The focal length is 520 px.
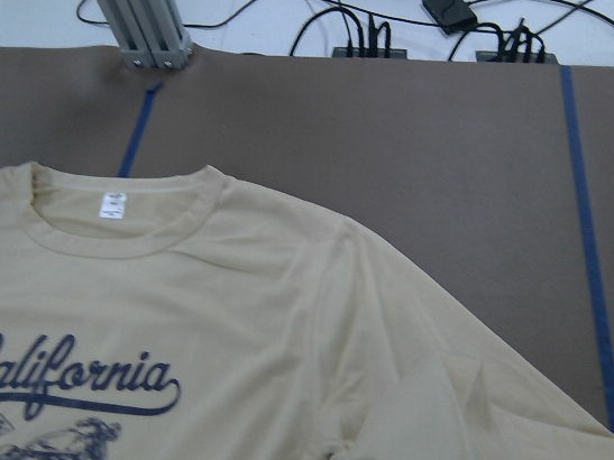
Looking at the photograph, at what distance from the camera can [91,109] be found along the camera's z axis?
51.8 cm

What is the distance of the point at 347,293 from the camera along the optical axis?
0.403 meters

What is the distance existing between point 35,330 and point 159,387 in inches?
4.58

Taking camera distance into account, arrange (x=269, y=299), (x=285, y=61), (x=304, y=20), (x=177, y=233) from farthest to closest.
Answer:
(x=304, y=20), (x=285, y=61), (x=177, y=233), (x=269, y=299)

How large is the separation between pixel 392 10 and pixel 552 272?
46.1cm

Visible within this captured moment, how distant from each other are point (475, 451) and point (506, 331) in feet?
0.298

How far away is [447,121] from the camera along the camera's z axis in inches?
18.77

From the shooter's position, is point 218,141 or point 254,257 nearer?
point 254,257

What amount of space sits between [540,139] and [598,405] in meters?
0.226

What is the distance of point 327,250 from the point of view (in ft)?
1.384

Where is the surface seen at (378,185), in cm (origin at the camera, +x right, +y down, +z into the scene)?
(6.2, -3.8, 44.9)

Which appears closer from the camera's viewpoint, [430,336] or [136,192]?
[430,336]

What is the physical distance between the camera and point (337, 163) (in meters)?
0.464

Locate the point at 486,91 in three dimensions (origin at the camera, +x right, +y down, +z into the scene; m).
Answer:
(0.170, -0.131, 0.490)

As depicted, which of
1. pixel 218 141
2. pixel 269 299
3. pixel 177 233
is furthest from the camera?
pixel 218 141

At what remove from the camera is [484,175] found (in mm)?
445

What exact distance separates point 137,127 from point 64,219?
0.368ft

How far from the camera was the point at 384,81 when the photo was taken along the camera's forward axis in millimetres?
506

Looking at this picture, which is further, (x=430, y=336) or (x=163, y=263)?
(x=163, y=263)

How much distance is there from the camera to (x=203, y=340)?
394 mm

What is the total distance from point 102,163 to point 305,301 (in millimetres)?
238

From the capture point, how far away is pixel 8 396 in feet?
1.261

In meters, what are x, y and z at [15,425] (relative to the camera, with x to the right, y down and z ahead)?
(-0.210, 0.141, 0.374)
